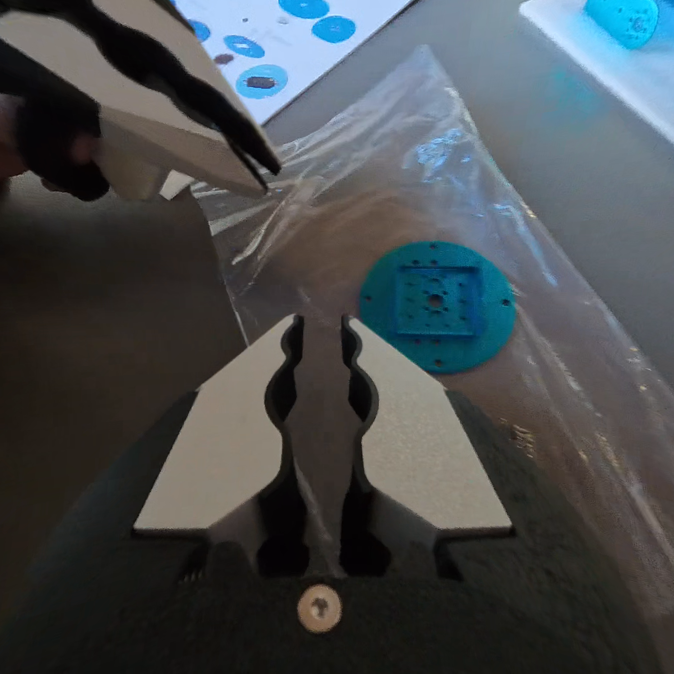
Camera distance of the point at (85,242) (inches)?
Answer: approximately 9.0 in
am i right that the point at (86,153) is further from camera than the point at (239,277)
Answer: no
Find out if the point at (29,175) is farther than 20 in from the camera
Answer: no
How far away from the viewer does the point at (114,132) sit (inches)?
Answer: approximately 5.5 in
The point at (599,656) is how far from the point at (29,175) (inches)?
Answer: approximately 14.3 in
